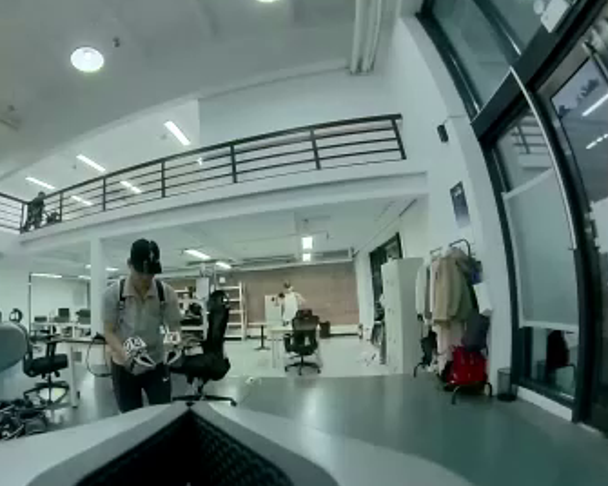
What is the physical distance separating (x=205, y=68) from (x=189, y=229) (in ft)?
9.875

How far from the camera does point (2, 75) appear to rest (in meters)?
2.783

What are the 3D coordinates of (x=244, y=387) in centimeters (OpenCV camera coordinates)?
(-63.4, 175.7, 302.7)

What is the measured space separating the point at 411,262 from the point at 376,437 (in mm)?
2885

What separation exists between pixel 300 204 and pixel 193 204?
1550 mm

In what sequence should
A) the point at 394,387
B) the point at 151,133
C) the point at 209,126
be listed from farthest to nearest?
the point at 151,133
the point at 209,126
the point at 394,387

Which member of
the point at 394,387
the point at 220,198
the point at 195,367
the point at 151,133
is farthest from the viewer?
the point at 151,133

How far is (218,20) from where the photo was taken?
394.6 centimetres

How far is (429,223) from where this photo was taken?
13.103ft

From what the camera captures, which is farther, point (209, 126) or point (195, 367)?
point (209, 126)

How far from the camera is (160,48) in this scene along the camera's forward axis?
407.1 cm

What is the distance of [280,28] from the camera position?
4.367 m

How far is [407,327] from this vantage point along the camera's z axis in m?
4.123

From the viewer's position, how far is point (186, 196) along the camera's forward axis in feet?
12.476

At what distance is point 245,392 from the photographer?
283.8 cm

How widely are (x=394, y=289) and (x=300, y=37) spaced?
446.2cm

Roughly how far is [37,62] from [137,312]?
18.735ft

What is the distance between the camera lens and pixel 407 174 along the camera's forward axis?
3912 mm

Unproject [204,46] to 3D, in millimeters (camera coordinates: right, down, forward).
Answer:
(-1543, -3726, 4358)

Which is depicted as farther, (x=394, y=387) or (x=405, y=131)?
(x=405, y=131)

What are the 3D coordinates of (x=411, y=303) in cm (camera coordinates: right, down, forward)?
(161.5, 86.0, 419.1)

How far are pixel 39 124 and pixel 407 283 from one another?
8.150 m
